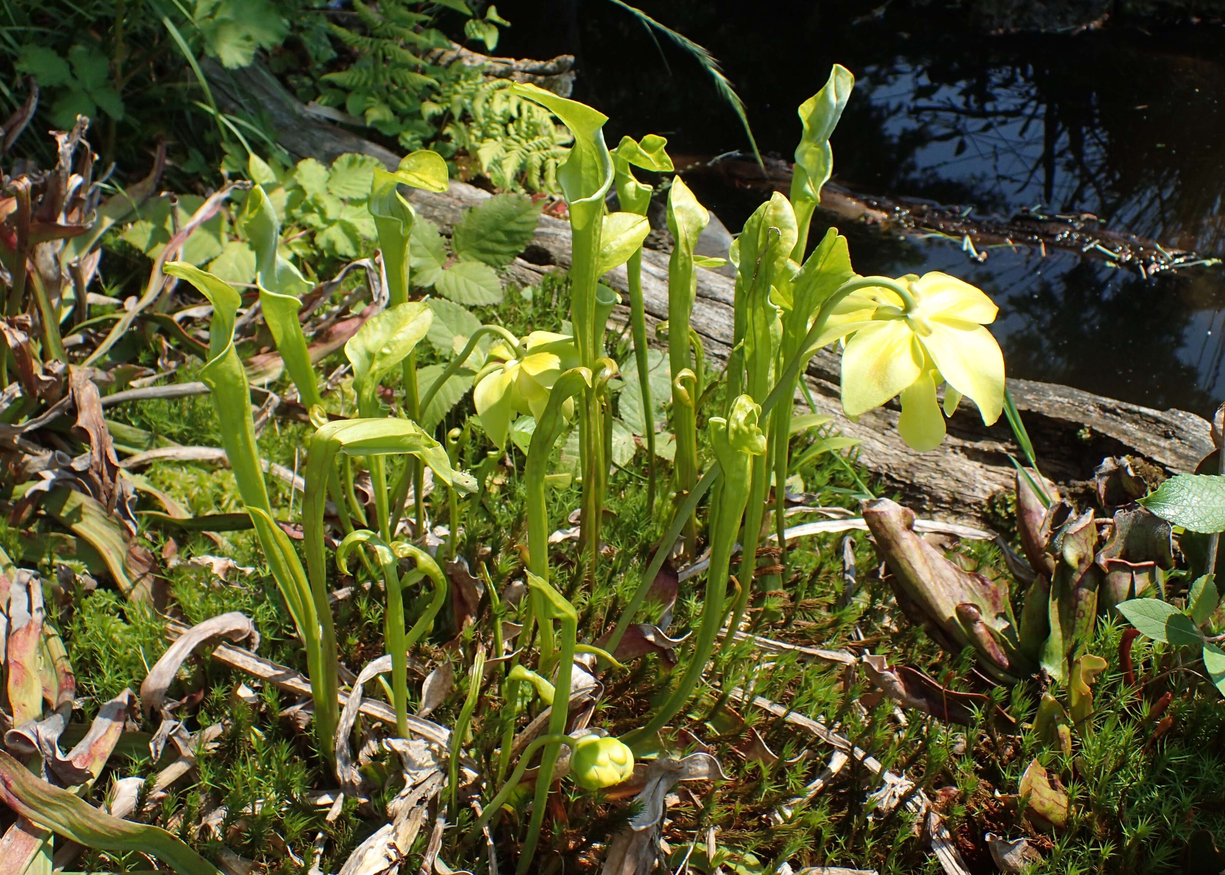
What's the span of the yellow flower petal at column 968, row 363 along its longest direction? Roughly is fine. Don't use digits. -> four centimetres
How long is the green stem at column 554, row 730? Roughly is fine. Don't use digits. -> twelve centimetres
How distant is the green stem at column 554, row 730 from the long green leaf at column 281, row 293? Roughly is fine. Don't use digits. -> twenty-three centimetres
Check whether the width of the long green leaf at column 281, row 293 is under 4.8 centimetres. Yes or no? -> yes
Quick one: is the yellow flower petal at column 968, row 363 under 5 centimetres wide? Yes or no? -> yes
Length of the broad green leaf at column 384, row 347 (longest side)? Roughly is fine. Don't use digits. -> five centimetres
